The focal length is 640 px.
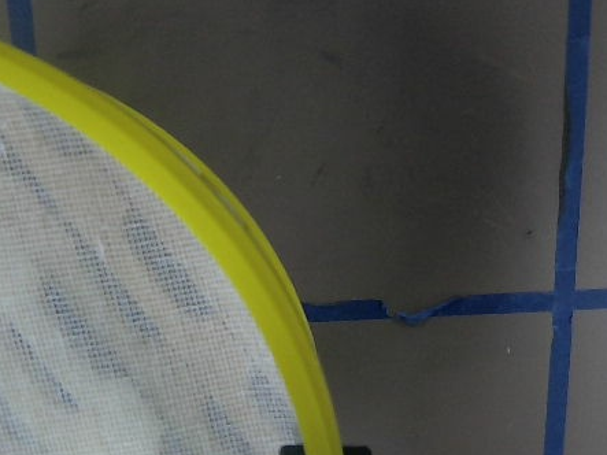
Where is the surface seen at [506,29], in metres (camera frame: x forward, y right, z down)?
(0.280, 0.087, -0.085)

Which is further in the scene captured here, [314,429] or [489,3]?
[489,3]

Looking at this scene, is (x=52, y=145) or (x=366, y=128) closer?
(x=52, y=145)

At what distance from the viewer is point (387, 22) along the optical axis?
0.277m

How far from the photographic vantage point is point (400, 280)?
299 millimetres

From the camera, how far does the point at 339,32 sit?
10.87 inches

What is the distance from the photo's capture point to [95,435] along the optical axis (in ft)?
0.519

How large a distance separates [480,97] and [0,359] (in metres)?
0.220

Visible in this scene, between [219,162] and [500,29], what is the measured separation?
134 millimetres

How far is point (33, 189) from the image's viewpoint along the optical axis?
0.150 metres

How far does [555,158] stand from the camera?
0.959ft

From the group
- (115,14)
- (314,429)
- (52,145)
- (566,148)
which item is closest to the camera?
(314,429)

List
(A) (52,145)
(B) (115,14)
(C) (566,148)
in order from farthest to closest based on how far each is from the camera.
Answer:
1. (C) (566,148)
2. (B) (115,14)
3. (A) (52,145)

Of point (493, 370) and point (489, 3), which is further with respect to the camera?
point (493, 370)

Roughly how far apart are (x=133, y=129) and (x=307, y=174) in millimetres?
172

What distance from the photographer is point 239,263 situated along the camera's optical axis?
4.74 inches

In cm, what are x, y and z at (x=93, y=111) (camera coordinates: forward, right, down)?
(11.6, -3.8, -2.1)

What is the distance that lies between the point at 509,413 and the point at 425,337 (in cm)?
5.9

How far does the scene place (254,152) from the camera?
28.3 centimetres

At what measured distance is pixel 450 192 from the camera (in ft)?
0.959

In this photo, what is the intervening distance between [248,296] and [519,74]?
0.209 m

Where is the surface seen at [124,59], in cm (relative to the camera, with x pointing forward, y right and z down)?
(27.2, -7.7, -7.2)

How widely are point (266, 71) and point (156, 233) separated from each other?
0.476ft
